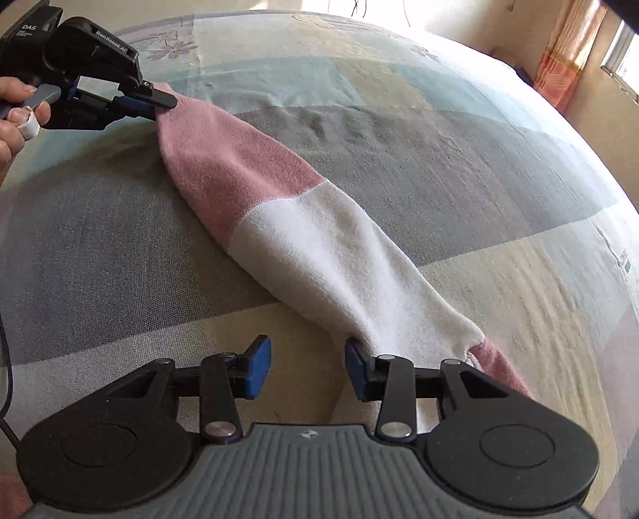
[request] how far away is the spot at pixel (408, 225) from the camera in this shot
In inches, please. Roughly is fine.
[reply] 10
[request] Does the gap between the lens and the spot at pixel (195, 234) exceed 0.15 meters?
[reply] yes
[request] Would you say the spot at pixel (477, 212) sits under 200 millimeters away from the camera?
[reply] no
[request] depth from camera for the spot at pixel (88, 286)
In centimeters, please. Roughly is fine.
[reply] 18
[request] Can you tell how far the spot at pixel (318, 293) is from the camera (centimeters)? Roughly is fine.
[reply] 15
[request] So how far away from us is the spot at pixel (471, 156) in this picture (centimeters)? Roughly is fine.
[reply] 33
